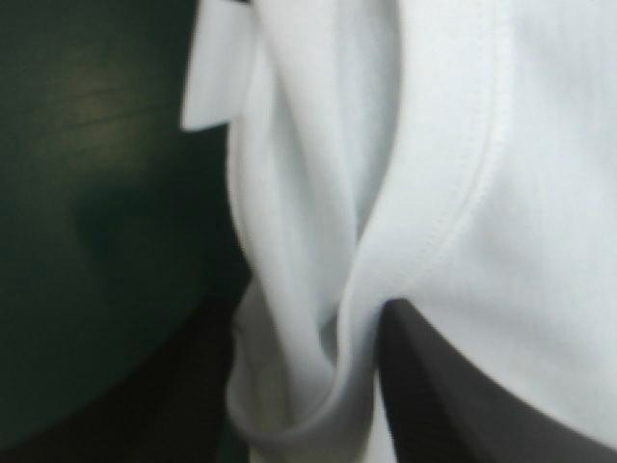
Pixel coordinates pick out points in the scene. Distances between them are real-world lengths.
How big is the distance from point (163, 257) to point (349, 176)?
0.143ft

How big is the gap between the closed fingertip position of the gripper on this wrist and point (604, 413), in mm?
78

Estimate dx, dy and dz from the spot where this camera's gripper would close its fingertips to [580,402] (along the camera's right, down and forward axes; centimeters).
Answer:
(6.8, 1.8, 0.1)

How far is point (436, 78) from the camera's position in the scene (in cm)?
8.8

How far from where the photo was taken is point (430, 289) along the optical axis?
0.106 metres

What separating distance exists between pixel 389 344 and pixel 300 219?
0.035 m

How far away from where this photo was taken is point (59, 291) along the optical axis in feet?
0.342

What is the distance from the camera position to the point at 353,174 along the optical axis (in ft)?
0.306

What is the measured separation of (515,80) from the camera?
3.54 inches

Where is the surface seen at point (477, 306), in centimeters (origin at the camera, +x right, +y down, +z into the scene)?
(3.9, 2.2, 10.7)

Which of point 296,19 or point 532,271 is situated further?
point 532,271

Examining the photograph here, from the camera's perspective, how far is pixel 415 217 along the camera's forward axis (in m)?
0.098

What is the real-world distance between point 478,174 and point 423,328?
3.3 centimetres

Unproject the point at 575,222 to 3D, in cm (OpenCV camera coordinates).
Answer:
(5.6, 0.3, 10.1)

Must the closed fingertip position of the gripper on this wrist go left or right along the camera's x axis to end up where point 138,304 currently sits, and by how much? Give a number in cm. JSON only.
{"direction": "left", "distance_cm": 3.9}

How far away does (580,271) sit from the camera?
105 millimetres

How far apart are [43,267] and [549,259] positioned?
0.352ft

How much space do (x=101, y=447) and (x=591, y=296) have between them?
0.332 ft

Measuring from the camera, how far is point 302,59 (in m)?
0.083

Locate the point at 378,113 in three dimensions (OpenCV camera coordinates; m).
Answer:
(0.014, -0.018, 0.091)

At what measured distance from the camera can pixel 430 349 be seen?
0.090 m

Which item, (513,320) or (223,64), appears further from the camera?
(513,320)
